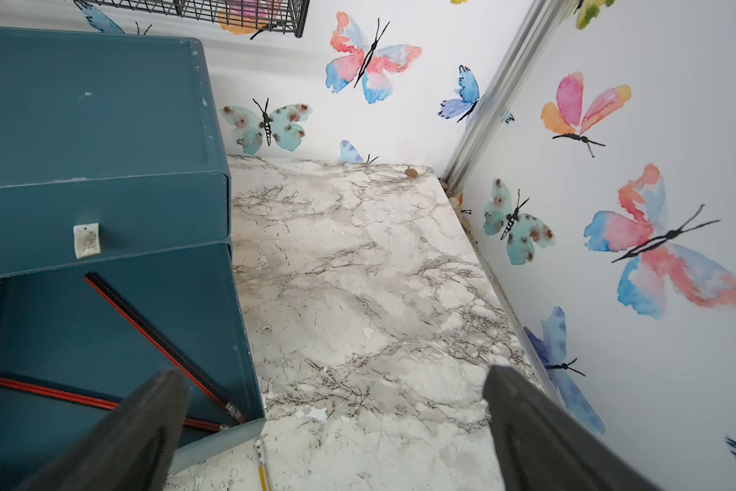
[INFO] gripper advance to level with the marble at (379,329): 24.3 cm
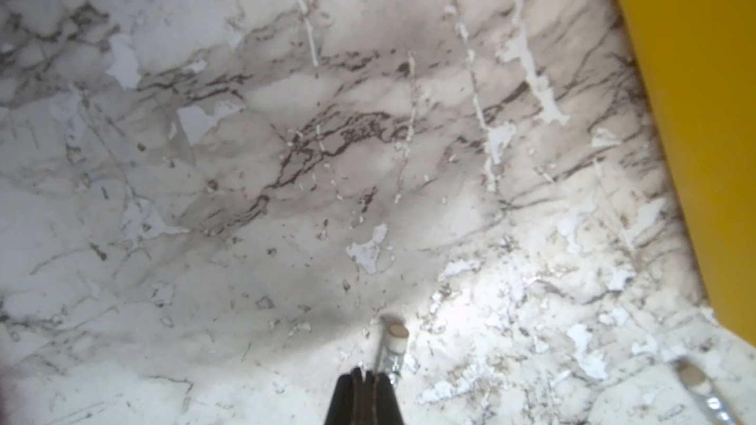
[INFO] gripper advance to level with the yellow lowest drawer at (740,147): 0.7 cm
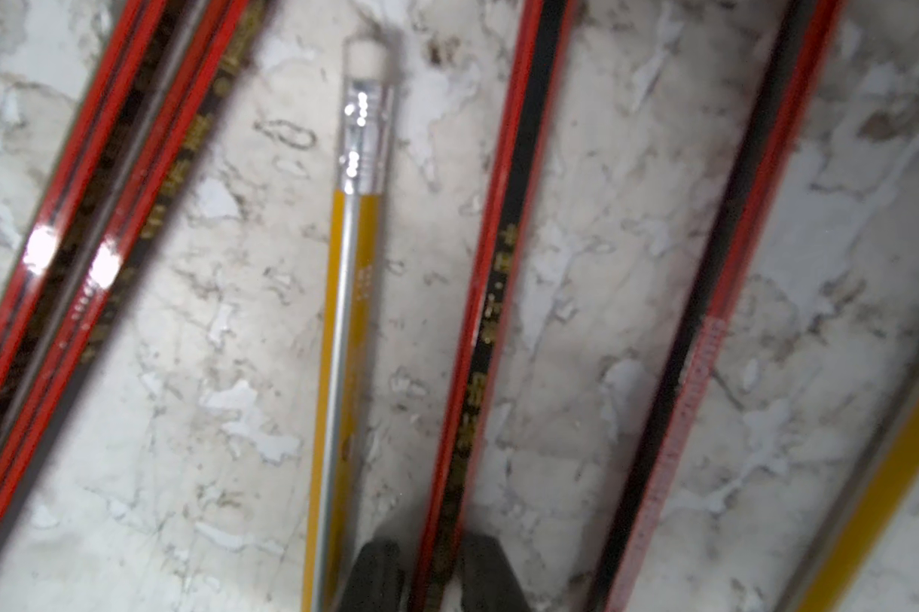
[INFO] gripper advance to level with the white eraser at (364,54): 1.2 cm
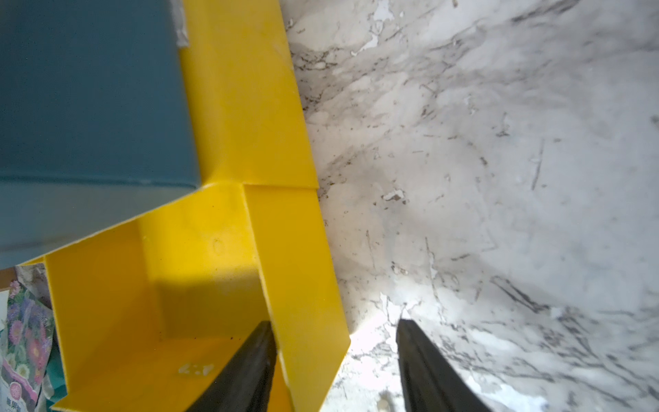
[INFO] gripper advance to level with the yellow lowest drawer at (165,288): 8.5 cm
